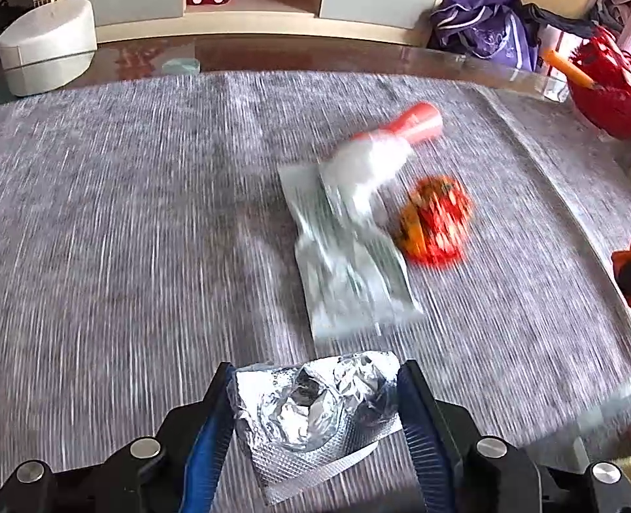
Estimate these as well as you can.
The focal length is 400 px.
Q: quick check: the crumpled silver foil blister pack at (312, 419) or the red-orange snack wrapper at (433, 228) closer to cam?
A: The closer one is the crumpled silver foil blister pack.
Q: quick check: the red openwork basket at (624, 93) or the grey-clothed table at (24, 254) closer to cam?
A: The closer one is the grey-clothed table.
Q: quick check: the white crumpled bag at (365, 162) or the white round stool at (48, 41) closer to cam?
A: The closer one is the white crumpled bag.
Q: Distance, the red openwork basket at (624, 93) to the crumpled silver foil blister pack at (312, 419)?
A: Around 61.2 cm, point to point.
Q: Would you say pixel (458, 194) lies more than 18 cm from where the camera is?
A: yes
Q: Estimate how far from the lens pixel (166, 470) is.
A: Close to 7.0 cm.
